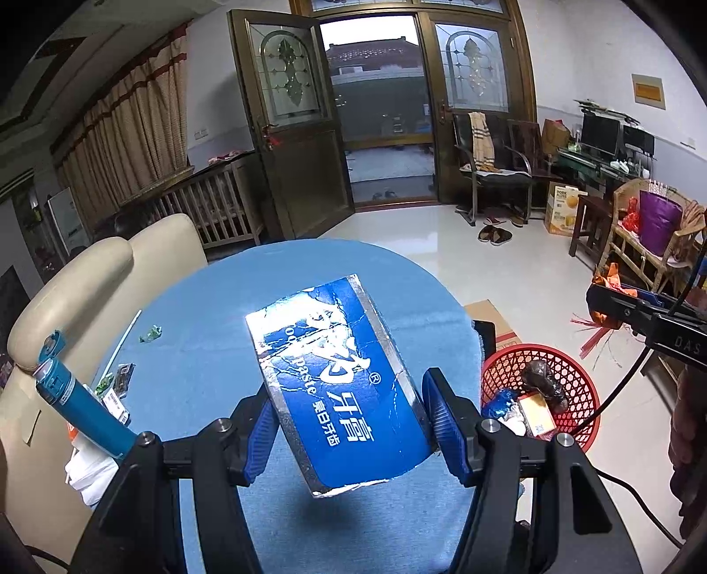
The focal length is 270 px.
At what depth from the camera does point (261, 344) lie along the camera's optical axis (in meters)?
0.109

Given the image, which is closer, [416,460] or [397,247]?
[416,460]

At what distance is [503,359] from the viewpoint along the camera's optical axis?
0.420 m

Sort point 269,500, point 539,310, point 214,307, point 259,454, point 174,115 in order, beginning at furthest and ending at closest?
1. point 174,115
2. point 539,310
3. point 214,307
4. point 269,500
5. point 259,454

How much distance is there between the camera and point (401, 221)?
2283 mm

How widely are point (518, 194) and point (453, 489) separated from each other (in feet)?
8.769

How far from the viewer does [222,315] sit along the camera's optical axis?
55.1cm

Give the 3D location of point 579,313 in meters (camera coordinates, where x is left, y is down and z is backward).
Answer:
(-1.227, 0.051, -1.092)

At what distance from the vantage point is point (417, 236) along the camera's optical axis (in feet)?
6.680

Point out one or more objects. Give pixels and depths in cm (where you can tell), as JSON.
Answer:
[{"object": "basket", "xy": [569, 367], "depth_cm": 36.0}, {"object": "white straw", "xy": [123, 339], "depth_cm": 54.2}, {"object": "green scrap", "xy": [150, 333], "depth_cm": 53.4}, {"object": "blue lighter", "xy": [80, 406]}, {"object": "blue tablecloth", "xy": [212, 317], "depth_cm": 55.2}, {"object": "blue toothpaste box", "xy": [336, 375], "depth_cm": 10.3}]

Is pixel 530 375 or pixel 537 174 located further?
pixel 537 174

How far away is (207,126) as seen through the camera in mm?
2003

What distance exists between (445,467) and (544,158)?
2948 mm

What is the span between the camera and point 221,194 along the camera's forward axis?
1860 millimetres

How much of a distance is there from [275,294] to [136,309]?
19.59 inches

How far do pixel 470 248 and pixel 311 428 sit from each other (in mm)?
1928

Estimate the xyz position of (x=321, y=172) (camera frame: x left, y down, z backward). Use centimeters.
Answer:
(26.4, -110.4, -209.6)

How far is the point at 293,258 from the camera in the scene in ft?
2.300
